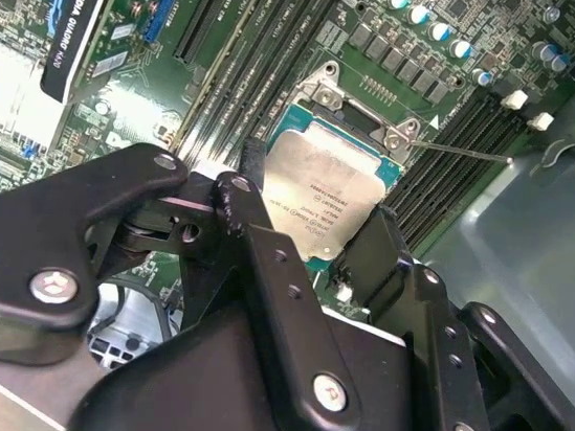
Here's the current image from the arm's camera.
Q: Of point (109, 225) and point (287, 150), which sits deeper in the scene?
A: Point (287, 150).
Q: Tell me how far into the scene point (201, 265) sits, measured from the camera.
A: 110 millimeters.
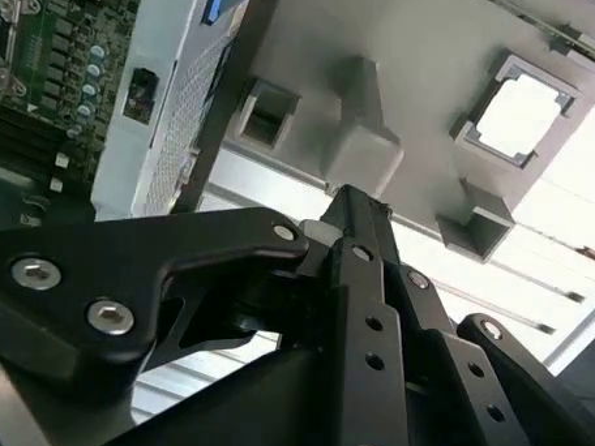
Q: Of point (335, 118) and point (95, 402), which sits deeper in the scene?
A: Point (335, 118).
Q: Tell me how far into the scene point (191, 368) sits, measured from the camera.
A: 483 millimeters.
